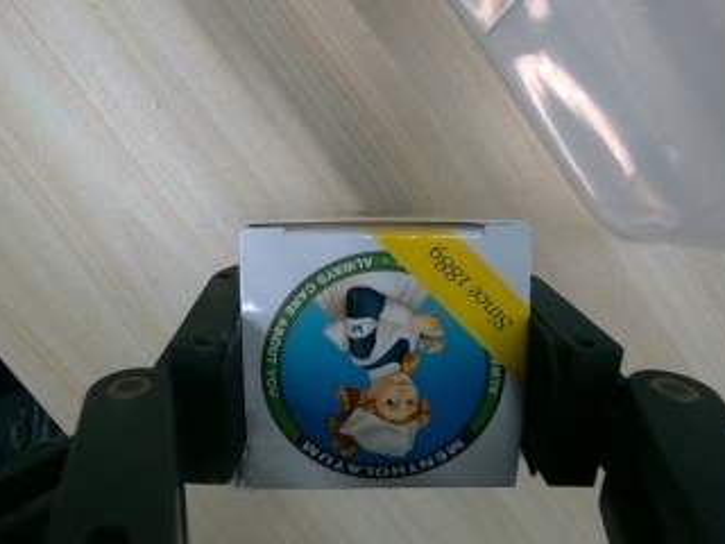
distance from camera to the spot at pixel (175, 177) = 15.7 cm
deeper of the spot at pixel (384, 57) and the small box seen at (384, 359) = the spot at pixel (384, 57)
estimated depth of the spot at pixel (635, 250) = 17.4 cm
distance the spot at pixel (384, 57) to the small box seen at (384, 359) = 11.7 cm
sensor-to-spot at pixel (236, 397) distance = 7.2 cm
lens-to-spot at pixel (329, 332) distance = 7.3 cm
